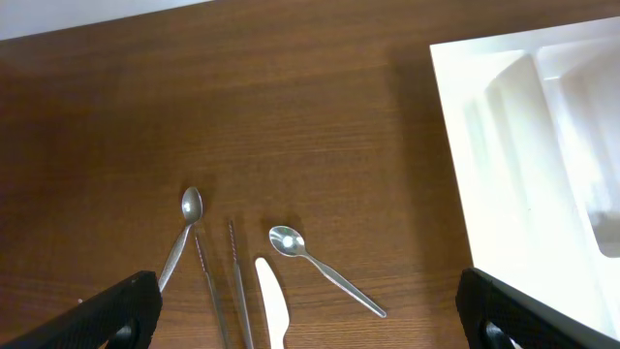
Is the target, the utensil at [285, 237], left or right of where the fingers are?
Left
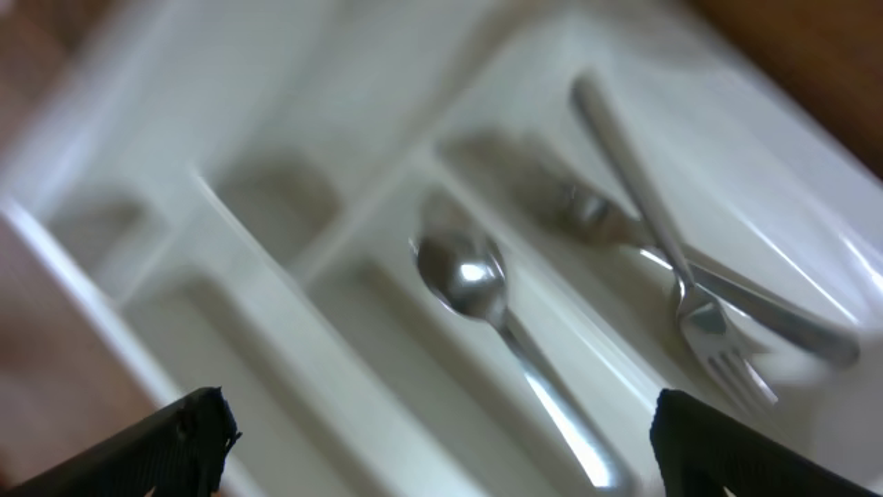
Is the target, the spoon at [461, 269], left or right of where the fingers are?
Right
